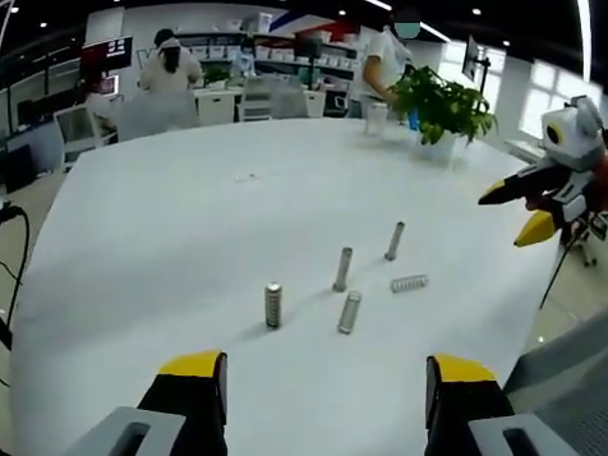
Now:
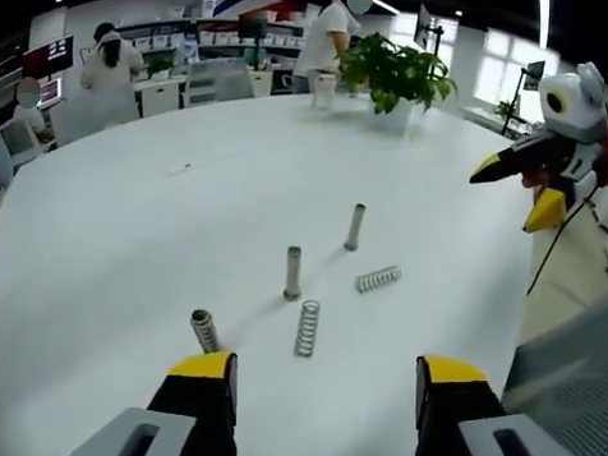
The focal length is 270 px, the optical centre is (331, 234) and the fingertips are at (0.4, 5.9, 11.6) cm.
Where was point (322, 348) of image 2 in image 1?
[360, 334]
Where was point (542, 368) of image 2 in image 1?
[543, 373]
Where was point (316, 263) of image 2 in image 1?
[360, 267]
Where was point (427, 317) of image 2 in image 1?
[446, 318]
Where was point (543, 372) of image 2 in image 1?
[542, 376]
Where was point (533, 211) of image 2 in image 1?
[524, 229]
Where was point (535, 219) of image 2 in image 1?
[525, 235]
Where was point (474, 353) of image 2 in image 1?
[483, 352]
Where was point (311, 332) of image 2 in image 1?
[351, 319]
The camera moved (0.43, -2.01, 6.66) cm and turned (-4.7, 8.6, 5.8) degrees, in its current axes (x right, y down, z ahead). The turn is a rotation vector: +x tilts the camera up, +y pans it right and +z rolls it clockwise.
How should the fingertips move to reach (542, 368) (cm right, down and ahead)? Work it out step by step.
In image 1: (543, 373)
Lens distortion: too large to triangulate
Depth ≈ 18.5 cm
Right of the camera ≈ 21.3 cm
Down from the camera ≈ 13.5 cm
Offset = (right, down, depth) - fingertips = (21.3, 13.5, 18.5) - (0.4, 5.9, 11.6) = (20.9, 7.6, 6.9) cm
Between the fingers? no
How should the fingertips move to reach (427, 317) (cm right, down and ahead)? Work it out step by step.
In image 1: (446, 318)
Lens distortion: large, but it has little effect on this depth
Corrected for the turn = (446, 318) rotated by (4.7, -8.6, -5.8) degrees = (405, 282)
Shift in y = 282 - 317 = -35 px
Pixels from centre = 282 - 234 = 48 px
Depth = (focal length · move down - pixels from centre · move ahead) / shift = (270 · (-2.01) - 48 · 6.66) / (-35) = (-542.7 - 319.68) / (-35) = -862.38 / (-35) = 24.6 cm
Right of the camera ≈ 9.5 cm
Down from the camera ≈ 8.2 cm
Offset = (right, down, depth) - fingertips = (9.5, 8.2, 24.6) - (0.4, 5.9, 11.6) = (9.1, 2.3, 13.0) cm
Between the fingers? no
